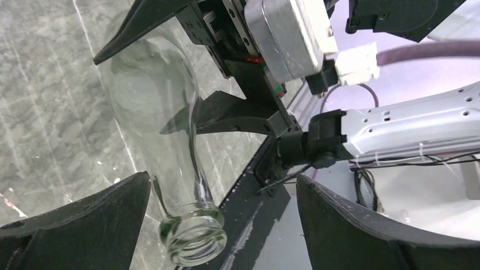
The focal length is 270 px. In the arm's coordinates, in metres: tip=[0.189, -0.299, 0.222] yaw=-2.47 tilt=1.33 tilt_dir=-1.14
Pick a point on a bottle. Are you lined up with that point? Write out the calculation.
Bottle: pixel (148, 73)
Going straight down, the gripper lands at: (96, 208)
Offset right in the picture ≈ -0.024 m (measured in the arm's xy plane; from this camera angle, the point appears right of the landing spot)
Offset up in the picture ≈ 0.091 m
Picture right, in the arm's axes = (cos(yaw), sin(yaw)) = (cos(-2.47), sin(-2.47)) = (-0.783, -0.622)
Picture up, in the arm's axes = (-sin(yaw), cos(yaw)) = (0.622, -0.783)
Move = offset right · picture right + offset up · picture up = -0.024 · (-0.783, -0.622) + 0.091 · (0.622, -0.783) = (0.075, -0.056) m
Target = tip + move = (0.189, -0.299) + (0.075, -0.056) = (0.264, -0.355) m
Distance to move = √(0.075² + (-0.056)²) = 0.094 m
Lined up (within 0.02 m)? 0.094 ≥ 0.02, so no
